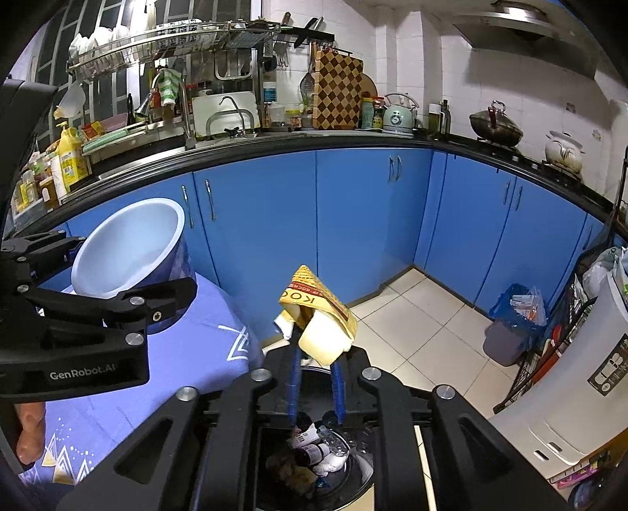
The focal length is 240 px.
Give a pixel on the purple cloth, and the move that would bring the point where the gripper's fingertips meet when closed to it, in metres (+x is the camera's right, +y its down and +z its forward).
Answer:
[188,354], offset (-0.159, 0.074, 0.134)

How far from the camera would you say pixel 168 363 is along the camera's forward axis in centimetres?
24.8

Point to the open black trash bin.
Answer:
(365, 472)

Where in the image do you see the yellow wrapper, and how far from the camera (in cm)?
(318, 315), 9.7 cm

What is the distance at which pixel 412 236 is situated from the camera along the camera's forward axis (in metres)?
1.238

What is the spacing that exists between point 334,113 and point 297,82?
0.274m

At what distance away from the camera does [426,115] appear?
3.906 feet

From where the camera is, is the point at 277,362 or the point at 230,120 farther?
the point at 230,120

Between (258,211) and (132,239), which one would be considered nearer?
(132,239)

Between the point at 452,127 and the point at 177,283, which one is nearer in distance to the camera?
the point at 177,283

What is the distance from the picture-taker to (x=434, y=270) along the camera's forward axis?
1.282 metres

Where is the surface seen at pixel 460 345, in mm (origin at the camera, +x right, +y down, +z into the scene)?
(687, 365, 931)

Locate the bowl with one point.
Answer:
[130, 248]

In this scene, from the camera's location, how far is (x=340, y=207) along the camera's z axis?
2.762ft

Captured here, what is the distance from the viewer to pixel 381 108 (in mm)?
1234

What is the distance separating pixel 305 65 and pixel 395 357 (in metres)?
1.503

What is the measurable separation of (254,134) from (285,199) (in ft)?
1.679

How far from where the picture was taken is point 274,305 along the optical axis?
2.941ft

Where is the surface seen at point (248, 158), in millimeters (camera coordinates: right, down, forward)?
(-174, -289, 585)

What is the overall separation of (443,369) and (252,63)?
5.280ft

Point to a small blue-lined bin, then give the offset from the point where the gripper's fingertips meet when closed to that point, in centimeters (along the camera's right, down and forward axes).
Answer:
(514,322), offset (80.4, 18.6, 56.7)

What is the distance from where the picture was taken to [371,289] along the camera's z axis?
1.196 m
